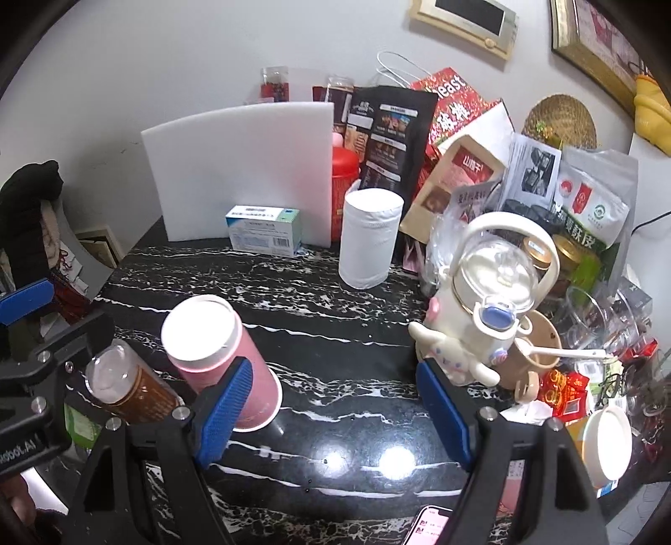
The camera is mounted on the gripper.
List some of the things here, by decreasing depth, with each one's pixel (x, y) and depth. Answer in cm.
1. clear plastic jar: [339, 90]; 39.1 cm
2. white foam board: [204, 165]; 36.7 cm
3. black food pouch: [388, 127]; 34.8 cm
4. white tissue roll: [371, 217]; 30.6 cm
5. brown kraft paper pouch: [466, 162]; 30.2 cm
6. beige mug: [520, 373]; 23.3 cm
7. pink bottle: [202, 335]; 16.6 cm

